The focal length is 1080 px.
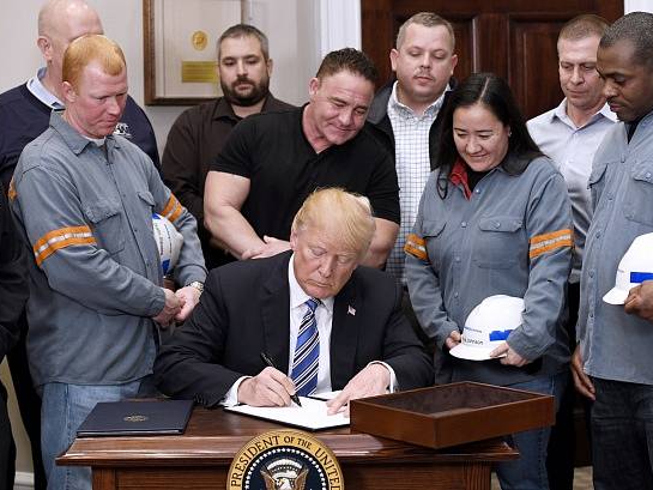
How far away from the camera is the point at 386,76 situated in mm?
4498

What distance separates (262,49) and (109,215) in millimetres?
1429

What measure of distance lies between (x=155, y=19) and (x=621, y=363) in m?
2.43

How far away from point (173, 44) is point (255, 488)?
2764 mm

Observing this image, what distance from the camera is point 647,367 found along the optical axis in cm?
268

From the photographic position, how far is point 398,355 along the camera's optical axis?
102 inches

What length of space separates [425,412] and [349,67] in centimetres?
148

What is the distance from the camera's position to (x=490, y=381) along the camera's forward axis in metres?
2.96

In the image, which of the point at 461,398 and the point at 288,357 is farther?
the point at 288,357

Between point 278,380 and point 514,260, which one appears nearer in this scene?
point 278,380

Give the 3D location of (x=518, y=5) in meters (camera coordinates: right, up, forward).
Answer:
(0.82, 1.02, 4.61)

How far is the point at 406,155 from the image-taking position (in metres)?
3.65

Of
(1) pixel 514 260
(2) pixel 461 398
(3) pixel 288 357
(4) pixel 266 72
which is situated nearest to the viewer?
(2) pixel 461 398

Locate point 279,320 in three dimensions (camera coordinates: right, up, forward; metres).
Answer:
(-0.11, -0.18, 2.55)

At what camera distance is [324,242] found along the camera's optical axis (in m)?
2.49

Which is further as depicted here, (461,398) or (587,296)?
(587,296)

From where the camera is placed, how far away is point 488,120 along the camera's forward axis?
3023mm

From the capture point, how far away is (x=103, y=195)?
9.38 feet

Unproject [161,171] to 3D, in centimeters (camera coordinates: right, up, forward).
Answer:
(-61, 27, 394)

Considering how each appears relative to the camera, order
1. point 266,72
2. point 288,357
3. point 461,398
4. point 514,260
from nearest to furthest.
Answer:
point 461,398
point 288,357
point 514,260
point 266,72

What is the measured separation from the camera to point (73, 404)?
2.81 m

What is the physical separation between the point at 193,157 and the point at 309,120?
696 millimetres

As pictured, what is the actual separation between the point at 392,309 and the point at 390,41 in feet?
6.91
